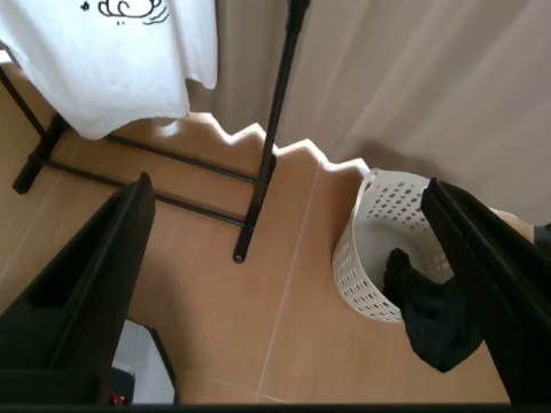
**Tell me the distance from the viewpoint to the spot at [366, 381]. Use m.**
1.14 m.

**Calculate the distance from the spot at [507, 176] to the spot at [305, 260]. Use m.**
0.70 m.

**Of the spot at [468, 68] and the spot at [507, 176], which has the smaller depth?**
The spot at [468, 68].

**Compute the depth of the spot at [71, 155] in camera coordinates. Use m.**
1.27 m.

**Checking: how far is the spot at [71, 155] from the spot at [366, 381]? Use m.**
1.21 m.

**What's the length of the vector from the spot at [276, 281] to the spot at [468, 68]? Use m.**
0.79 m.

**Give me the depth of the spot at [276, 281]. Use m.**
1.21 m.

